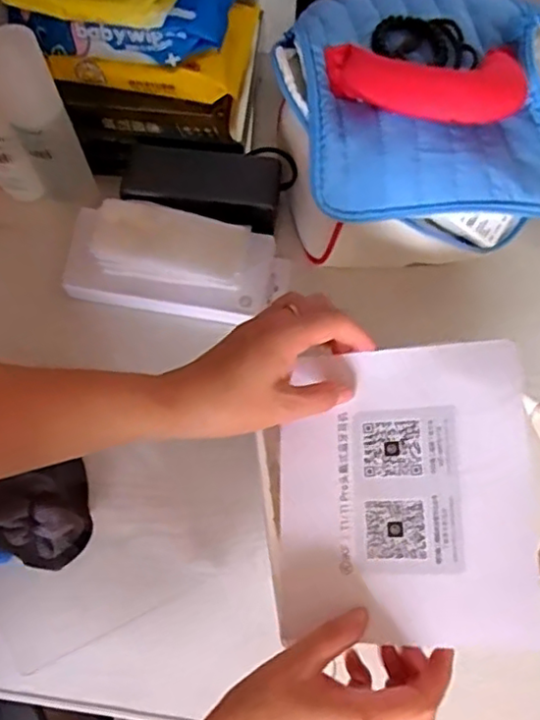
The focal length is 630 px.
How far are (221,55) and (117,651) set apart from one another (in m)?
0.476

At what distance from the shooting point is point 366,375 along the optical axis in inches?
16.55

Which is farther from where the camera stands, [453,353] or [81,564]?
[81,564]

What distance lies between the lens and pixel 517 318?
54.3cm

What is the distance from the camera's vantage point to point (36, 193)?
1.854ft

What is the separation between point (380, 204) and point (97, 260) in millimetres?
231

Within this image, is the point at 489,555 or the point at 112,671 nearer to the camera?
the point at 489,555

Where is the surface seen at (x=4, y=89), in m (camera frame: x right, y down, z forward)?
(-0.191, -0.188, 0.458)

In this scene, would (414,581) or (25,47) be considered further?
(25,47)

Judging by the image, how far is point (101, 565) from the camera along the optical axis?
1.563 feet

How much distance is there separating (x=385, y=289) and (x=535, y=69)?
18.6 cm

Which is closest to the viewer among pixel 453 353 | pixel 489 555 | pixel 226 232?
pixel 489 555

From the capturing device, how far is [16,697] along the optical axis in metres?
0.434

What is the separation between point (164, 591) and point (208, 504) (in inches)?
2.99

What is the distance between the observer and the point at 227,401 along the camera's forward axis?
0.374 metres

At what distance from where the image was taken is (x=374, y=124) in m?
0.454

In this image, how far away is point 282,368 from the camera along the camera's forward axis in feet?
1.259

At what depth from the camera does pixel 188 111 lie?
1.826 ft

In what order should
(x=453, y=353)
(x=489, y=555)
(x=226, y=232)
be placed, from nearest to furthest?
(x=489, y=555), (x=453, y=353), (x=226, y=232)

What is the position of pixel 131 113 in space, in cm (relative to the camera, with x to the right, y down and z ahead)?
(-12.2, -20.8, 56.0)

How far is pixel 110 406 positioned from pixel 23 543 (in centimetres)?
17.2

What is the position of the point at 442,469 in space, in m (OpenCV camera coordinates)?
(0.105, 0.071, 0.390)

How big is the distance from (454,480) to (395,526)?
4.6cm
